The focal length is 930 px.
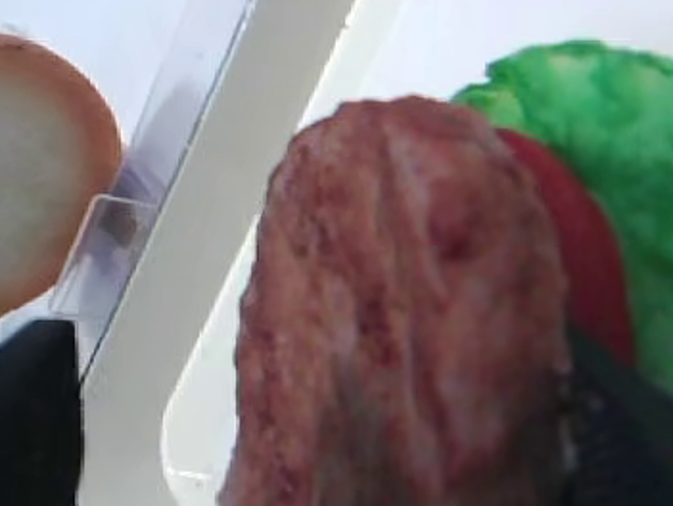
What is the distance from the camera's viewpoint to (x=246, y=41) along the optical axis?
0.239m

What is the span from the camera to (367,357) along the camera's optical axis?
11.4 cm

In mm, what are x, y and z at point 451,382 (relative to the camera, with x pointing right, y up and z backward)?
(12, -14, -104)

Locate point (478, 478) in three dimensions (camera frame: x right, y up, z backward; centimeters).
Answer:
(1.5, -2.4, -10.2)

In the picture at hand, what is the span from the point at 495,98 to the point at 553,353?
78 millimetres

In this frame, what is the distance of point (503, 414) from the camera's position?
104mm

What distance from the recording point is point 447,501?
10.2 cm

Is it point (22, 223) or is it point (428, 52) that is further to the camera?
point (22, 223)

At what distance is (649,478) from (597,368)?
2.0 centimetres

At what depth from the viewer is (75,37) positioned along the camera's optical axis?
374 mm

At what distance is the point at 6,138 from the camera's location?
11.01 inches

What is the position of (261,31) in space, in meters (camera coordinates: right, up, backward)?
(-0.019, 0.058, -0.239)

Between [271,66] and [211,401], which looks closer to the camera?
[271,66]

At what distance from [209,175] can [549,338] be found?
0.517ft

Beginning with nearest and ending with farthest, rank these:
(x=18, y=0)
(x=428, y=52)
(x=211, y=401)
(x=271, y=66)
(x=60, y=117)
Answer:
(x=428, y=52) → (x=271, y=66) → (x=211, y=401) → (x=60, y=117) → (x=18, y=0)

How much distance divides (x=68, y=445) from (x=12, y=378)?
0.068 feet

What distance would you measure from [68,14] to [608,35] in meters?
0.265

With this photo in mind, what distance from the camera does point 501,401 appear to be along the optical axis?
0.341 ft

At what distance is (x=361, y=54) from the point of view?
240mm

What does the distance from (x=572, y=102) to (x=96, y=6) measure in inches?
9.97

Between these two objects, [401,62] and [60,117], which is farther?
[60,117]

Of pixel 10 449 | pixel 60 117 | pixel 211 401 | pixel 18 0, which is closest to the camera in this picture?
pixel 10 449

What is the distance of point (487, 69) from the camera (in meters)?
0.171
